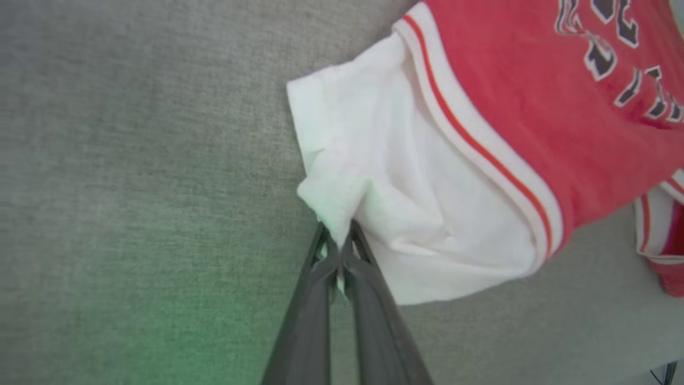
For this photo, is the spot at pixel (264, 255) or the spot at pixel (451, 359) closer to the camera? Looks like the spot at pixel (264, 255).
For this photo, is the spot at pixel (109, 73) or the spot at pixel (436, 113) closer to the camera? Looks like the spot at pixel (109, 73).
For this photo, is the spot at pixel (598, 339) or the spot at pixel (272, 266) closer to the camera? Looks like the spot at pixel (272, 266).
